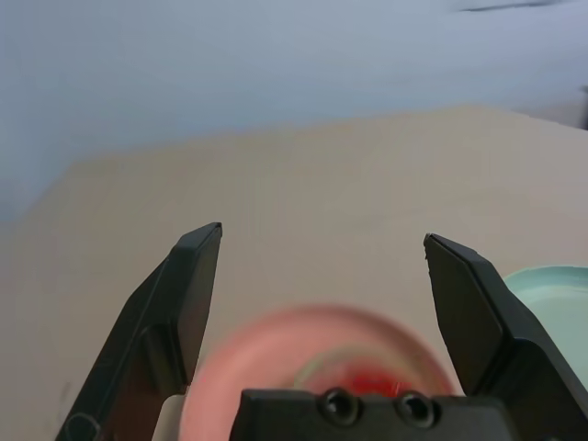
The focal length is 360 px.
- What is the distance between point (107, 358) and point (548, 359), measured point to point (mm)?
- about 89 millimetres
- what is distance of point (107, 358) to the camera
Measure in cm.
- about 6.8 centimetres
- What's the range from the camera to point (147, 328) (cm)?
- about 7.4 centimetres
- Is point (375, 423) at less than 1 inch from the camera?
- nope
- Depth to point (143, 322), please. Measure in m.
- about 0.076 metres
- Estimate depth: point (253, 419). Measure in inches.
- about 2.3 inches
